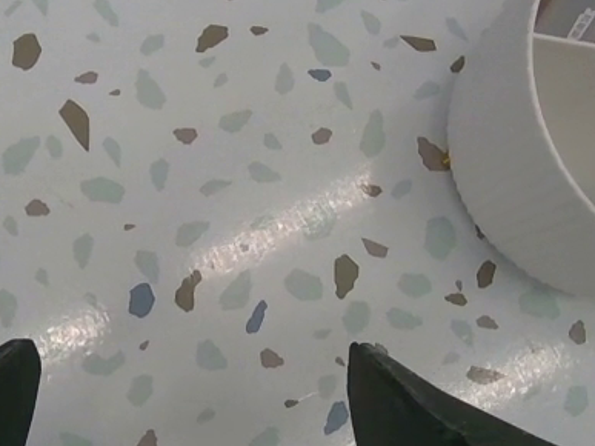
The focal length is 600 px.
Estimate the left/right move needed to align the gripper with the off-white divided bowl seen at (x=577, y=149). (Unit: inches) A rough figure will do. Return JSON. Count right as positive. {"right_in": 6}
Tell me how much farther the gripper must advance to line up with the off-white divided bowl. (Unit: inches) A rough figure will do. Return JSON. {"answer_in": 4}
